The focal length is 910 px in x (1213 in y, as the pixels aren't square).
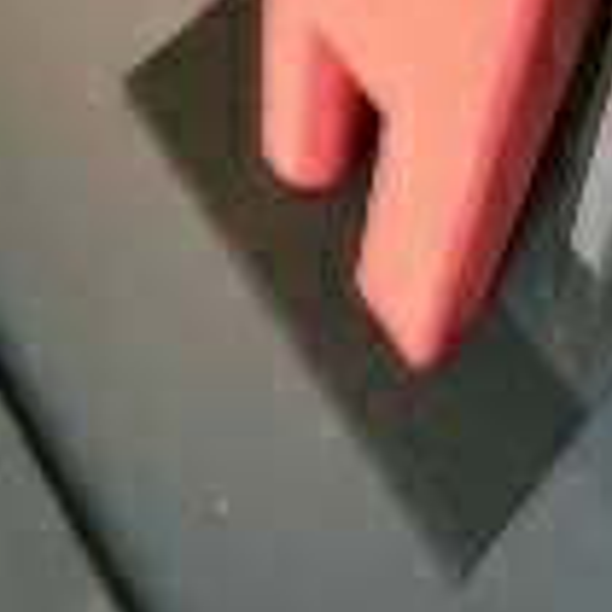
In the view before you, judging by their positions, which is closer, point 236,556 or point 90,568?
point 236,556

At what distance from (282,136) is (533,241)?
2.32 inches

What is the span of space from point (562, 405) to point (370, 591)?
76 millimetres

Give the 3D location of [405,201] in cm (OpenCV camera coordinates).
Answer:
(1.9, -1.5, 17.0)

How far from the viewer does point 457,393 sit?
20.2 centimetres

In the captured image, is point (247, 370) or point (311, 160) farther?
point (247, 370)

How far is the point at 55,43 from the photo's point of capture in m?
0.293

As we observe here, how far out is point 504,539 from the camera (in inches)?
8.88

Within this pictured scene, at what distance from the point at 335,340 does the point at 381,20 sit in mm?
70

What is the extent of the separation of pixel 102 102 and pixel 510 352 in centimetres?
14.6

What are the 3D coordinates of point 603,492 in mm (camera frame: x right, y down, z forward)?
(68, 32, 209)

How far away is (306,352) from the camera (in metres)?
0.206

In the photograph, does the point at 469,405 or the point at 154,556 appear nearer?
the point at 469,405

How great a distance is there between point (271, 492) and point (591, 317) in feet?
0.353

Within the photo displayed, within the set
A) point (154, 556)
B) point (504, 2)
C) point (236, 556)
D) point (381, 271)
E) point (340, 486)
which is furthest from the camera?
point (154, 556)

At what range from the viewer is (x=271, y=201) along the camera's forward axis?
21.6 cm

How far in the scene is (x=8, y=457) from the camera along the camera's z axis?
31.4cm

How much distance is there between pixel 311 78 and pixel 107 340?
13.5cm

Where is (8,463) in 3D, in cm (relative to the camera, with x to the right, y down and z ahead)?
(-9.8, 3.8, 31.3)

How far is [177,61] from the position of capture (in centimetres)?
22.7

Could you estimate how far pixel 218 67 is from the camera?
0.744ft

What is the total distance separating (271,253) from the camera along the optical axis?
211 millimetres

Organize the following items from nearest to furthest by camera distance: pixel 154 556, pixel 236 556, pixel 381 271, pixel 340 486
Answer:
pixel 381 271
pixel 340 486
pixel 236 556
pixel 154 556
